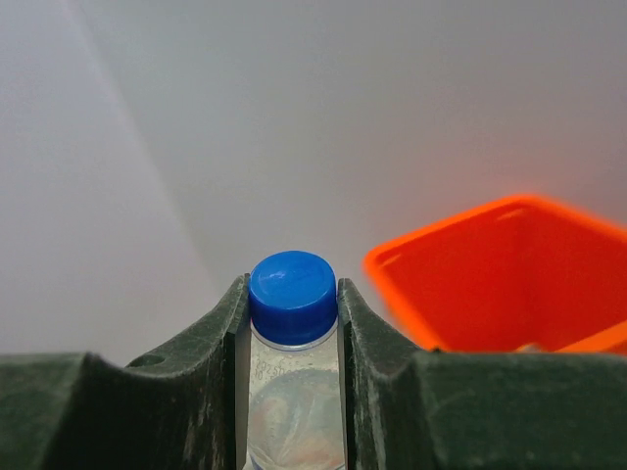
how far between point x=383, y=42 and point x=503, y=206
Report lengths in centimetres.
~31 centimeters
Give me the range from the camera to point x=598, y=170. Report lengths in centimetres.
~55 centimeters
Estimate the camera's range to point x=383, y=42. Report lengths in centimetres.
~56 centimeters
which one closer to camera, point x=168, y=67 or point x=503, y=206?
point x=503, y=206
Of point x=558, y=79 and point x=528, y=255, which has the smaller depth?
point x=558, y=79
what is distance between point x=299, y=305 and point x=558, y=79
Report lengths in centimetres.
~57 centimeters
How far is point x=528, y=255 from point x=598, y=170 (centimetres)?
~15 centimeters
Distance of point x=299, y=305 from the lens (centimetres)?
~12 centimeters
